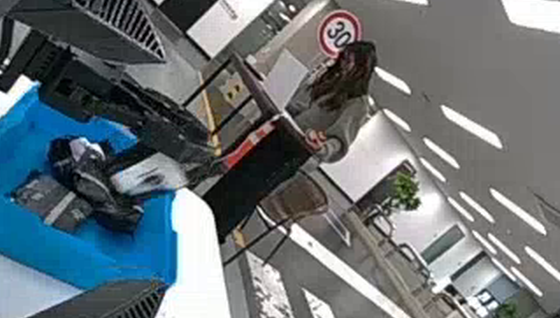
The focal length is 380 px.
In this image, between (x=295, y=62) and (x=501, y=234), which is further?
(x=501, y=234)

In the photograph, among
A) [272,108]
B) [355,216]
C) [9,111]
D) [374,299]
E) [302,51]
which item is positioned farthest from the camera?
[355,216]

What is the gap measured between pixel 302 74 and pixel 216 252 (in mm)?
1290

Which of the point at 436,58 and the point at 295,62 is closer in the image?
the point at 295,62

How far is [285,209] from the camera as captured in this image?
266.9 centimetres

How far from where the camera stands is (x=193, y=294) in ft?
1.98

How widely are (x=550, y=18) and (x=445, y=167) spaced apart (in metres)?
4.49

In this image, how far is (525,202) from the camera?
5015 mm

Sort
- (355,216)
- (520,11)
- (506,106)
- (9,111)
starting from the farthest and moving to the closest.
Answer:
(355,216) → (506,106) → (520,11) → (9,111)

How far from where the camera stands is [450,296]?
21.158 feet

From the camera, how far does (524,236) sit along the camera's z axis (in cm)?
597.6

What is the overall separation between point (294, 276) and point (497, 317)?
15.580ft

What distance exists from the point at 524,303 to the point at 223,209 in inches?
243.36

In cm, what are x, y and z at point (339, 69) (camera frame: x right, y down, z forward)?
(36.1, -53.7, 228.4)

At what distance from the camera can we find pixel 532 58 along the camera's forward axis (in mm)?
3052

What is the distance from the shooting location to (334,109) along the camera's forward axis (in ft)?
7.47

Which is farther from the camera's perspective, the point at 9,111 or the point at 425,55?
the point at 425,55

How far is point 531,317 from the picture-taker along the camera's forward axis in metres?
5.95

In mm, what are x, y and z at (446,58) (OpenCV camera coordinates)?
(1915, -1149, 4276)

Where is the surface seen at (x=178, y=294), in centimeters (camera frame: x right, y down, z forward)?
(-15.2, 20.3, 57.5)

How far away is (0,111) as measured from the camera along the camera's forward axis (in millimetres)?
595

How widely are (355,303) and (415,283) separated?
9.007 ft

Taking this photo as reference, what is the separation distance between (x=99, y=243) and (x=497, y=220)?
7.14 meters
